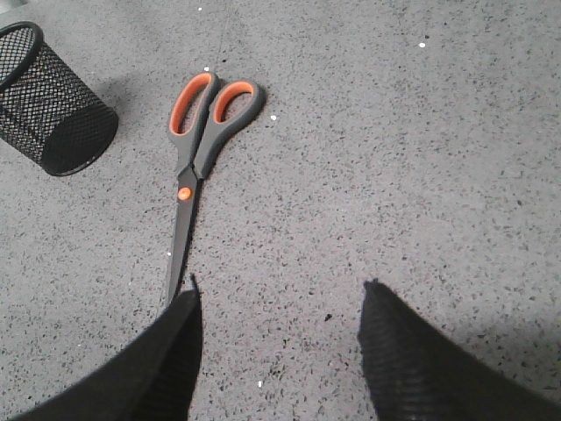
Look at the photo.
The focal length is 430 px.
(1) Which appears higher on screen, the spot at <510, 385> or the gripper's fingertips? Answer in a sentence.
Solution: In the frame, the gripper's fingertips appear higher than the spot at <510, 385>.
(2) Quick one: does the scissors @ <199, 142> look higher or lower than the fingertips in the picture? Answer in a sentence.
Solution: In the picture, the scissors @ <199, 142> appears higher than the fingertips.
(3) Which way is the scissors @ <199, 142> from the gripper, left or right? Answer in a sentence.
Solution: For alignment with the scissors @ <199, 142>, the direction of travel is left.
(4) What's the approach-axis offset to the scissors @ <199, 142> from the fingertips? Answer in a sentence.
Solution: Moving straight along its axis, the tool tip reaches the level of the scissors @ <199, 142> after 23.1 centimetres.
